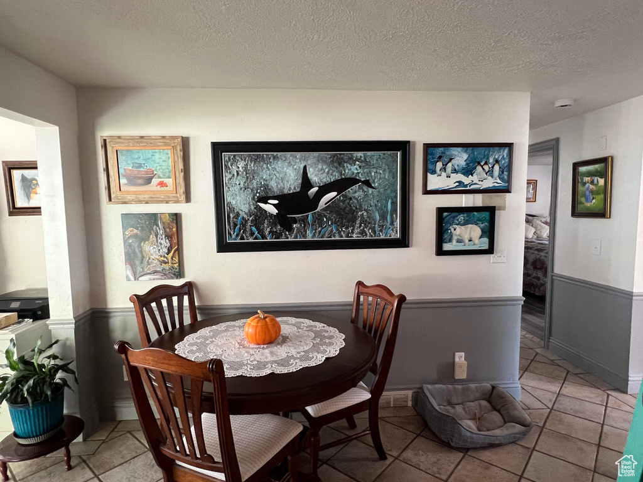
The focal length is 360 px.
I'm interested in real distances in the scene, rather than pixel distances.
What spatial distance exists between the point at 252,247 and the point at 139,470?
146cm

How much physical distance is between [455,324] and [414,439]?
0.85 m

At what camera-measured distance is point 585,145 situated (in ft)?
10.4

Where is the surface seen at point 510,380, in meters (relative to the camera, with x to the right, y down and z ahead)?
(1.44, 1.06, 2.72)

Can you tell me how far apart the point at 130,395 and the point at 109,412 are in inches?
6.9

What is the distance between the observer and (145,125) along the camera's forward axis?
238cm

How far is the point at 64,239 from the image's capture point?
2227 millimetres

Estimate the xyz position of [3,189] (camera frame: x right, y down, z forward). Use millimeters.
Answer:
(-2382, -383, 2680)

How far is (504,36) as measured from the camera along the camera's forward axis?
168 cm

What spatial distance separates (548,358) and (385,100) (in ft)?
9.56

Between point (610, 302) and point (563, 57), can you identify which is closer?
point (563, 57)

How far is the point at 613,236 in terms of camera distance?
2.92m

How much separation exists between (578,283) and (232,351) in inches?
124

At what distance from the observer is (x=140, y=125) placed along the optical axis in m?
2.38

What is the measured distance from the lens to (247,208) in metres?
2.45

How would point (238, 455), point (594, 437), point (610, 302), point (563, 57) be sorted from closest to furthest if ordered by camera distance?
point (238, 455), point (563, 57), point (594, 437), point (610, 302)

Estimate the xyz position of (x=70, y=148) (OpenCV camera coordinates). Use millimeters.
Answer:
(-1601, -591, 2283)

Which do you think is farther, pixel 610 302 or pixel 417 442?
pixel 610 302

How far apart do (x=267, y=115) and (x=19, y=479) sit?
2.58m

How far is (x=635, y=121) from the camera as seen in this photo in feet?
8.99

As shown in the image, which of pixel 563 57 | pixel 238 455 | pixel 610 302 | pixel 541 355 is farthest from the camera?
pixel 541 355

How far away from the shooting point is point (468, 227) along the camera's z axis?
258 centimetres

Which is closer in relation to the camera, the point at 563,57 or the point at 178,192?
the point at 563,57
